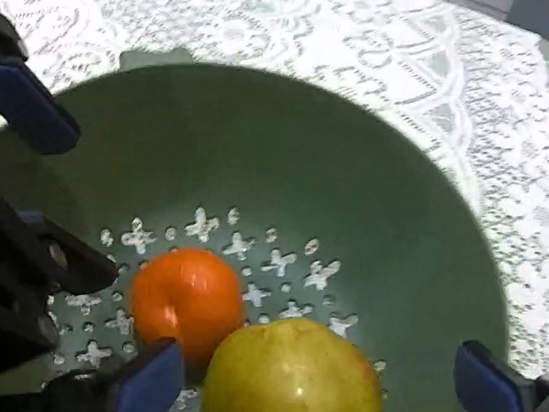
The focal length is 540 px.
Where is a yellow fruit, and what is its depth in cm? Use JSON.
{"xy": [291, 400], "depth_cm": 16.3}
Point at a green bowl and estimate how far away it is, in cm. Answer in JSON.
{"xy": [330, 214], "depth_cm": 25.3}
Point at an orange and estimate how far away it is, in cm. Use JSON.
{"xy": [186, 296], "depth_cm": 20.1}
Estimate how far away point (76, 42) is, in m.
0.345
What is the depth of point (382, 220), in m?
0.234
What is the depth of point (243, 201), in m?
0.264
